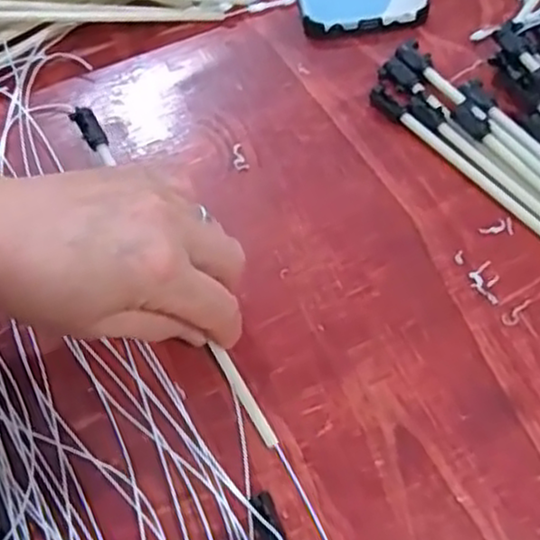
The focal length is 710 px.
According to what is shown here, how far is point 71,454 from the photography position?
0.33m

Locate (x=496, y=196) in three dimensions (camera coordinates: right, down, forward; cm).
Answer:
(12.4, -4.1, 40.1)

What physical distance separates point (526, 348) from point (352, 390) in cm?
9.0

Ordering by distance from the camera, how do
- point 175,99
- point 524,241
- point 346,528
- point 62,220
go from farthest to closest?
point 175,99, point 524,241, point 346,528, point 62,220

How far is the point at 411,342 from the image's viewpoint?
0.36 meters

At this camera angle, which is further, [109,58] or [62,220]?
[109,58]

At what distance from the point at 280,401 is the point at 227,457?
3.8 cm

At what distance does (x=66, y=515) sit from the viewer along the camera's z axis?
0.32 m

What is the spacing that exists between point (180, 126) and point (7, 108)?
0.10 metres

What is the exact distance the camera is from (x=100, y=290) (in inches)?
11.12

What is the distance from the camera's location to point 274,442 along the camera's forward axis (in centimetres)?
33.9

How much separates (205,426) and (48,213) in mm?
129

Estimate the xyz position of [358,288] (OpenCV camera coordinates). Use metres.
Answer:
(0.046, 0.009, 0.377)

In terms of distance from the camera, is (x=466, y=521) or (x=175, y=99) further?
(x=175, y=99)

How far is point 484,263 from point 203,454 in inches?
7.00

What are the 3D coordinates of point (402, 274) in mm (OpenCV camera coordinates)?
(69, 2, 380)

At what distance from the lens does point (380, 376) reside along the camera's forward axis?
357mm

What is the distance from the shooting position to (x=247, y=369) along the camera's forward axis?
1.164ft

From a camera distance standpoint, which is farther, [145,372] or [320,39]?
[320,39]

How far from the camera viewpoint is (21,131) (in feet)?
1.37

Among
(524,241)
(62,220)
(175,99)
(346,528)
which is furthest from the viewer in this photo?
(175,99)

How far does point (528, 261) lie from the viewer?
15.15 inches

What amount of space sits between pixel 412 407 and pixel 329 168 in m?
0.14
